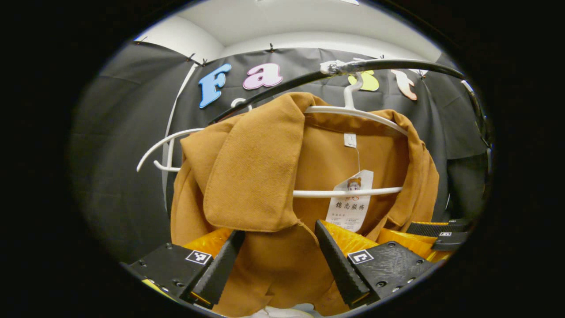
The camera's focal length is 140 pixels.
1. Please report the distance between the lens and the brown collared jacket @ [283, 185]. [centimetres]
9.6 cm
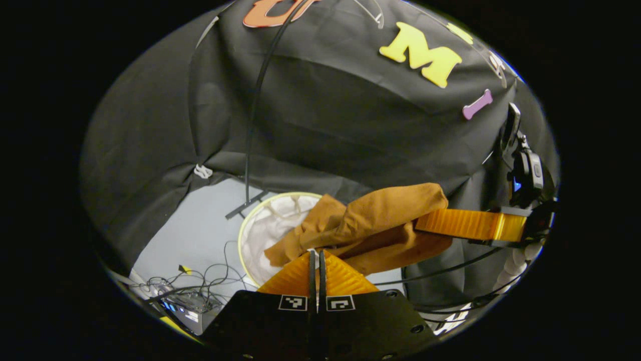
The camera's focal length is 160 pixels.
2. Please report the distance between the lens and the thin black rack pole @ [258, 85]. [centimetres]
33.4 cm
